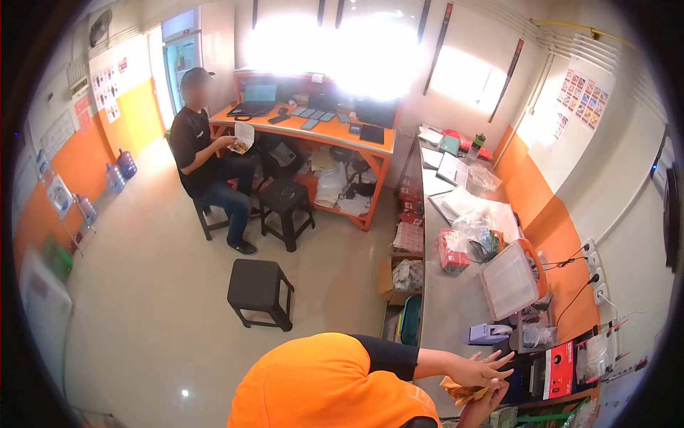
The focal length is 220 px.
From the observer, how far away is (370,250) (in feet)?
6.041

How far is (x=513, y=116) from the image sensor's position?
1.254 metres

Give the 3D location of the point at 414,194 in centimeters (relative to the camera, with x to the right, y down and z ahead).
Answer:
(64.4, -22.3, 201.4)

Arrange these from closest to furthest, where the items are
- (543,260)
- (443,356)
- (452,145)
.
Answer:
(443,356) < (543,260) < (452,145)

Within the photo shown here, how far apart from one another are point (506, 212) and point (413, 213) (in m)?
0.907

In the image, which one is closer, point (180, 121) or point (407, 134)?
point (180, 121)

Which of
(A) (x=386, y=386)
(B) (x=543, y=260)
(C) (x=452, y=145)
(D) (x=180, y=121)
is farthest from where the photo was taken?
(C) (x=452, y=145)

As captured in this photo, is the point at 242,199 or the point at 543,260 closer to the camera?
the point at 543,260

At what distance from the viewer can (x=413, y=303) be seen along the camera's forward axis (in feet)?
3.625

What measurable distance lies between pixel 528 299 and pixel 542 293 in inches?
2.29

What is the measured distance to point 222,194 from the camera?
131.6 cm

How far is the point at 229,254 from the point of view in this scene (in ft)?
4.953

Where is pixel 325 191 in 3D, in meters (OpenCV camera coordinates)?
(-0.177, -0.213, 1.774)

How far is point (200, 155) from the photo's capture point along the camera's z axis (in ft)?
3.427

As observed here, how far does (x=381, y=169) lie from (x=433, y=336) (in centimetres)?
108.6

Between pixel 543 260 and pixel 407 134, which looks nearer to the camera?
pixel 543 260

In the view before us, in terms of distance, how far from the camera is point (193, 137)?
1.000 metres

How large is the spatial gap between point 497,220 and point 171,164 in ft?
9.453

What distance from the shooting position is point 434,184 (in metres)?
1.204

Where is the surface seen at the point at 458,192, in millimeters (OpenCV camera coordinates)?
(629, -141, 1112)

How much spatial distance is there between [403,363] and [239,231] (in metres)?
1.502

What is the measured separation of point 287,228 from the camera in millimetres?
1565

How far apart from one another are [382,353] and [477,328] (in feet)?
1.750
